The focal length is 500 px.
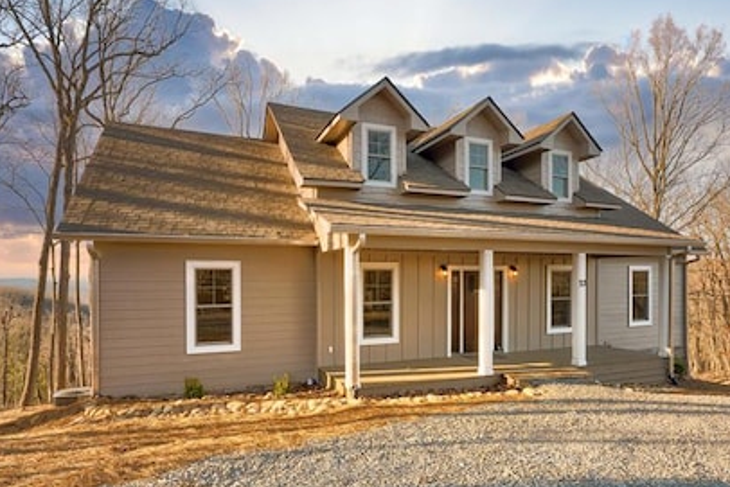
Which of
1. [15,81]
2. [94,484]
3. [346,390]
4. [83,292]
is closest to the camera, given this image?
[94,484]

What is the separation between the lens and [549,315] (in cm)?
1190

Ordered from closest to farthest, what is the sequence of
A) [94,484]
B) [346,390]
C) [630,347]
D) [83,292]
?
[94,484], [346,390], [630,347], [83,292]

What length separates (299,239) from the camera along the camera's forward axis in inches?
367

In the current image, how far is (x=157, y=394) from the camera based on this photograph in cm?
865

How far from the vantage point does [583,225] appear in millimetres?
11543

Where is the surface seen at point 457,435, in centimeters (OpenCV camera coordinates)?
(117, 244, 608)

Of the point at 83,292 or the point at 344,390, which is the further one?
the point at 83,292

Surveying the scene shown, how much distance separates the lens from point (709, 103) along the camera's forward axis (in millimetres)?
18622

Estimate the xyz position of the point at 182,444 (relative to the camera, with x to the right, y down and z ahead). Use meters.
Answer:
(-2.21, 2.47, 5.99)

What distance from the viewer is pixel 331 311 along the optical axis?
9805mm

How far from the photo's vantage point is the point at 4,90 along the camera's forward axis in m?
16.9

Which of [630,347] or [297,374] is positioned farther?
[630,347]

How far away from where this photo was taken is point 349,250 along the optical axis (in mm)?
8301

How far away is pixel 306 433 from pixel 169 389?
3599 millimetres

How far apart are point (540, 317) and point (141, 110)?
15825 millimetres

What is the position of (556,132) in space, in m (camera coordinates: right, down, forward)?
(4.88, -2.79, 12.67)

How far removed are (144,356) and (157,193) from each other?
3120 mm

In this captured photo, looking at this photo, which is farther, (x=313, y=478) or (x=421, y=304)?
(x=421, y=304)

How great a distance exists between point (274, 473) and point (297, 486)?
0.43 m

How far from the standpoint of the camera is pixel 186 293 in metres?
8.99

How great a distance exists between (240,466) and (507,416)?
3.86 m

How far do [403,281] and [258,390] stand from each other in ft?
11.9
